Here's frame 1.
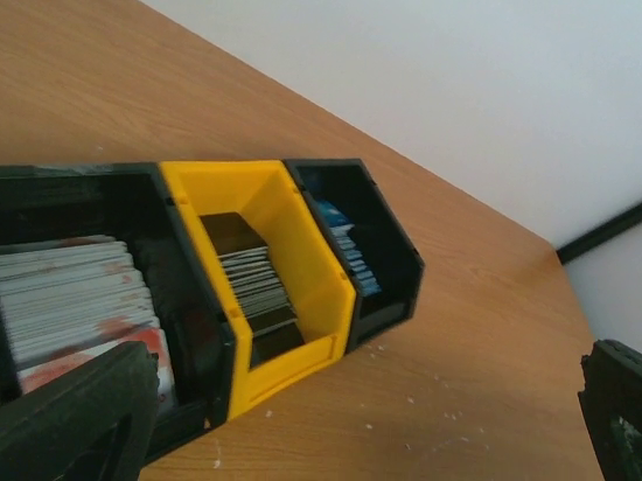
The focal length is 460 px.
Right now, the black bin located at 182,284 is 10 inches from the gripper tips.
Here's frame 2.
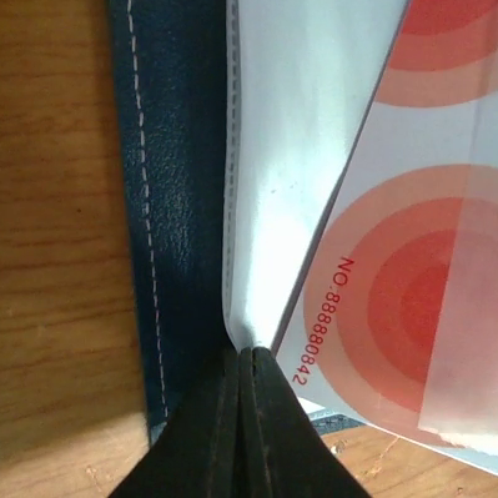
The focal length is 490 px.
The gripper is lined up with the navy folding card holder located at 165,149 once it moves 0 inches left and 2 inches up.
